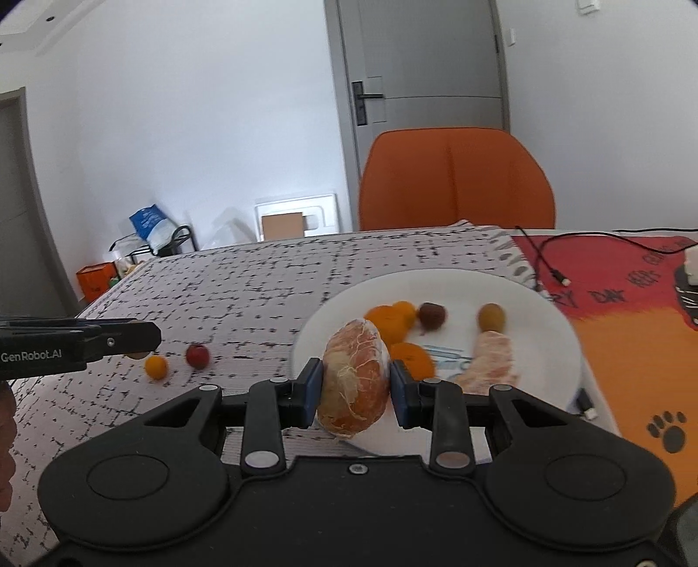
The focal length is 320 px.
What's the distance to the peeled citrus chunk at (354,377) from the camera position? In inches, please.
4.8 inches.

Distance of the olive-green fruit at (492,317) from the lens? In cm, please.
25.4 centimetres.

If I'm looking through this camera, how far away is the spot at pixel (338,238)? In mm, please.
523 millimetres.

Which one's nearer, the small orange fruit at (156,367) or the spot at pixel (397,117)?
The small orange fruit at (156,367).

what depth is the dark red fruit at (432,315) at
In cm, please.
27.4 centimetres.

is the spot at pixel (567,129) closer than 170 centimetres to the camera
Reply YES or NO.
YES.

